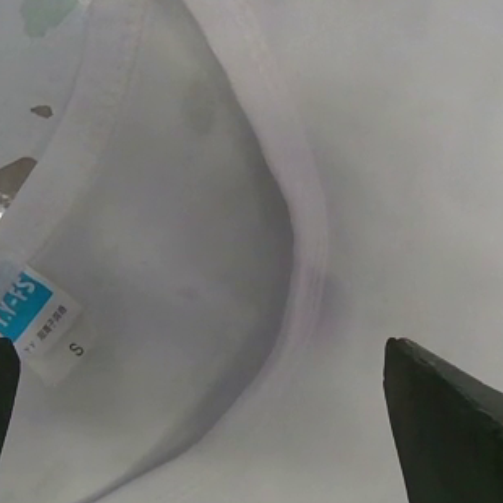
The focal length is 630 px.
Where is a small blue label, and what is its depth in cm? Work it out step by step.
Pixel: (25, 299)
Edges: (3, 295), (34, 319)
Size in the image = sqrt((34 - 3)^2 + (319 - 295)^2) = 39 px
Physical size ≈ 1.0 cm
Distance from the camera = focal length * physical size / size in the image = 630 * 1.0 / 39 = 16.2 cm
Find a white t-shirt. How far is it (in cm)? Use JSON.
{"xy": [472, 54], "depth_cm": 16.1}
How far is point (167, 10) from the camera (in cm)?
15.5
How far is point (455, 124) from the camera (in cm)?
16.5
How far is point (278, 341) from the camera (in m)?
0.18
